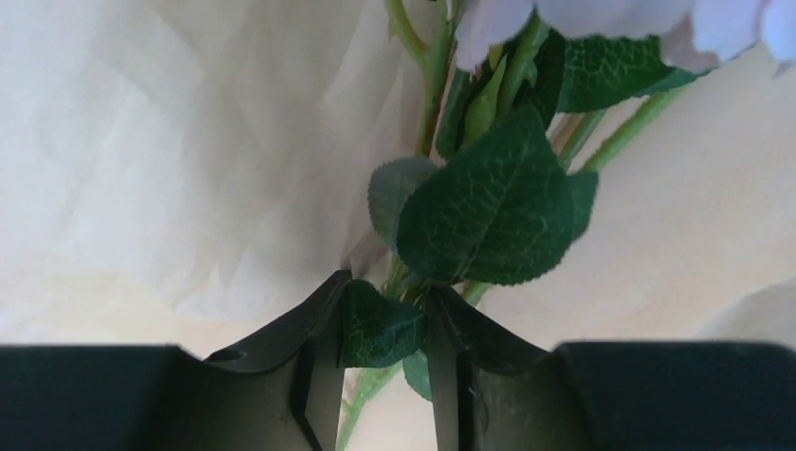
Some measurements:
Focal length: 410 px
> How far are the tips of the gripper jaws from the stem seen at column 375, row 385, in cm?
roughly 5.8 centimeters
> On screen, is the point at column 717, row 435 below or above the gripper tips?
below
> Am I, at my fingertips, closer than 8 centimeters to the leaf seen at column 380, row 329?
yes
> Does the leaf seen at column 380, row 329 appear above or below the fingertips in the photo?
below
